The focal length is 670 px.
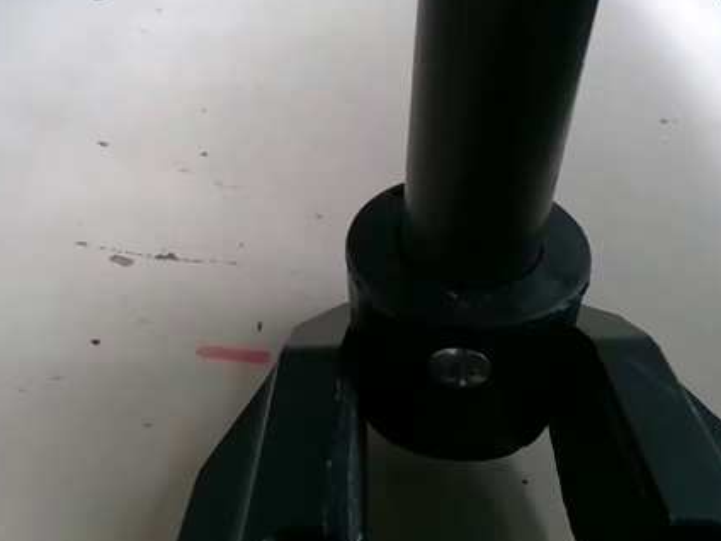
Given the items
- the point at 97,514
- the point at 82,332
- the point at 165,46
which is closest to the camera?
the point at 97,514

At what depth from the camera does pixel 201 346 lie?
0.11 metres

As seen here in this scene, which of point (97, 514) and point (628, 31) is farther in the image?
point (628, 31)

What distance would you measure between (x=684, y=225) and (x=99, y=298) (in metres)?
0.12

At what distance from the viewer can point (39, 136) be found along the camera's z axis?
0.488 ft

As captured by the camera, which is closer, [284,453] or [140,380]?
[284,453]

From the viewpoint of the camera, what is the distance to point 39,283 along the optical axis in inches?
4.73

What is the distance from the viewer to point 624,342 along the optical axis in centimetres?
7.4

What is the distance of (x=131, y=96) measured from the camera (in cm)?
16.3

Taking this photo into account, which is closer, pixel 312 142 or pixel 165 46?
pixel 312 142

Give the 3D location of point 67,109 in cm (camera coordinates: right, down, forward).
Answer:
(-6.8, -3.7, 15.7)

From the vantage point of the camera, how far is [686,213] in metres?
0.14

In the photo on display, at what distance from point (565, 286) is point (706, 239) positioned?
0.08 metres

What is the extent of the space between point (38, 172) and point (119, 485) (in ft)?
0.25

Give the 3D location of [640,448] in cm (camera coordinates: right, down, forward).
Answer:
(2.6, 1.6, 6.2)

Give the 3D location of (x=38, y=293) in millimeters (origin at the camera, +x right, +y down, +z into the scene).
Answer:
(-56, 4, 119)

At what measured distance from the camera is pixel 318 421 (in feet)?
0.22

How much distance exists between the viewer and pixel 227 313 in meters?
0.12

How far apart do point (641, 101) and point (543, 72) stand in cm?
13.3

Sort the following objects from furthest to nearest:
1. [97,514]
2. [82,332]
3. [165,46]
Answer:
[165,46] → [82,332] → [97,514]

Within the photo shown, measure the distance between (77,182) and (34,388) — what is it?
1.99 inches

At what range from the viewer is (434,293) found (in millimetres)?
71

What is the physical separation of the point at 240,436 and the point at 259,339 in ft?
0.14
